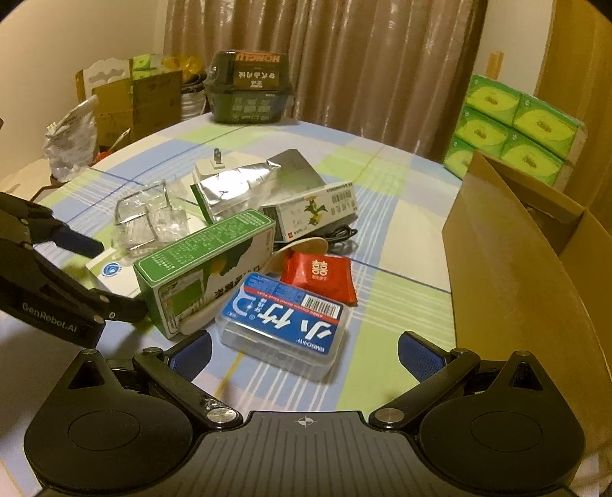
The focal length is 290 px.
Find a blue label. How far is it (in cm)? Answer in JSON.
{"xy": [279, 309], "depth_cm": 19.3}
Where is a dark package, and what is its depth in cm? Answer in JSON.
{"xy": [247, 86], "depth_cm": 51.4}
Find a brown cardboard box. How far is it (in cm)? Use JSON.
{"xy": [530, 257], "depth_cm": 14.3}
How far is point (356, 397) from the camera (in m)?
0.184
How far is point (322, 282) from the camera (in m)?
0.243
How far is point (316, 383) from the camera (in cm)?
18.9
